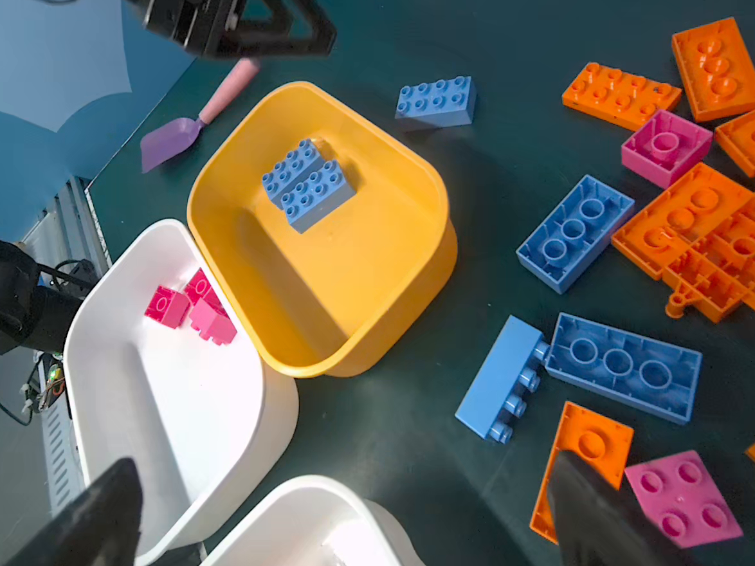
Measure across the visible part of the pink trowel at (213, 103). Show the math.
True size ≈ 20.0 cm
Endpoints: (141, 162), (259, 67)
Size in pixels = √((259 - 141)² + (162 - 67)²) = 151 px
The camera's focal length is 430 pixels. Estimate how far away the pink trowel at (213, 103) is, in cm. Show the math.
Distance from the camera = focal length · true size / size in pixels = 430 · 20.0 / 151 = 57.0 cm
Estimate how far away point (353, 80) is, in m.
0.46
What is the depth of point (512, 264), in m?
0.29
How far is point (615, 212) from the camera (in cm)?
26.2
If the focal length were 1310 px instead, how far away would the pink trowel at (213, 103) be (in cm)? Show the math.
Distance from the camera = focal length · true size / size in pixels = 1310 · 20.0 / 151 = 173.5 cm
